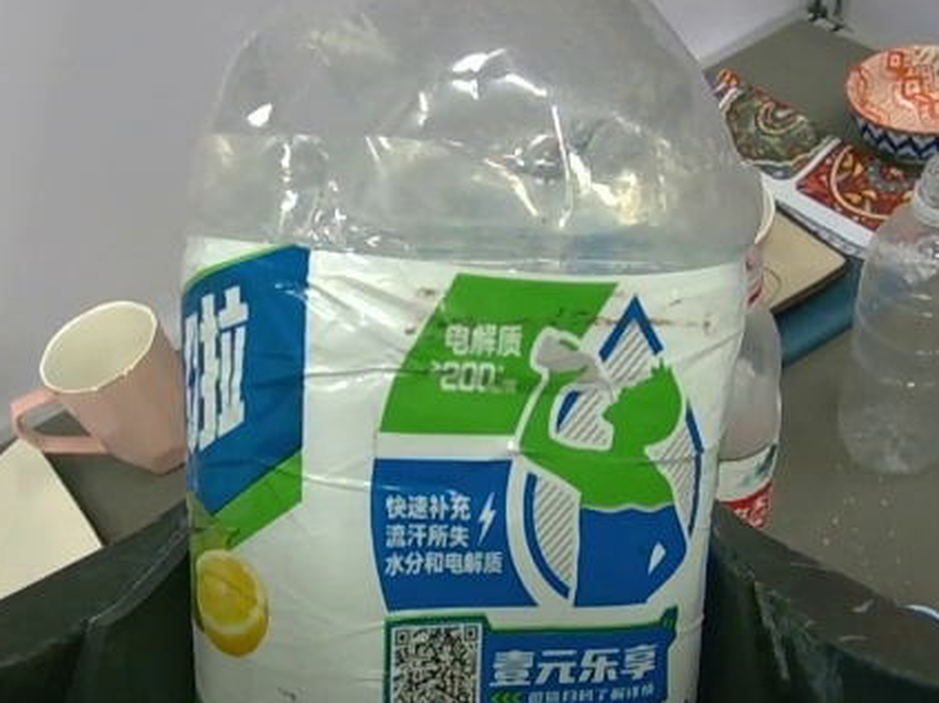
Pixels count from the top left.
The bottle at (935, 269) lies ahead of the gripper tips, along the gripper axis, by 8.6 inches.
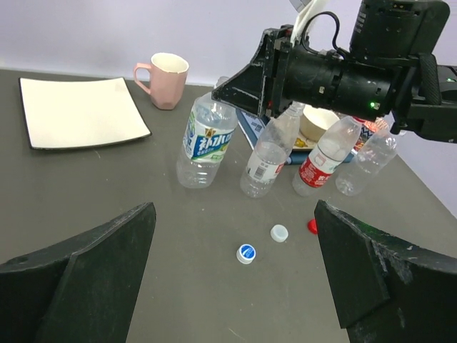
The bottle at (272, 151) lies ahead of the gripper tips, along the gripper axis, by 10.3 inches.
